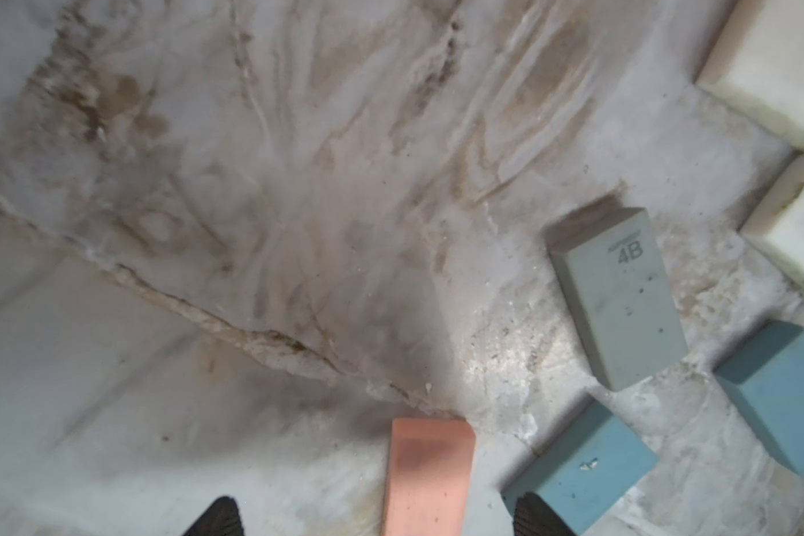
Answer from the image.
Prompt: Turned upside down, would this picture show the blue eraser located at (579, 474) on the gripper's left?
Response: yes

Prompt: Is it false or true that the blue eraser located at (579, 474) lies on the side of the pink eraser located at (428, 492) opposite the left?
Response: true

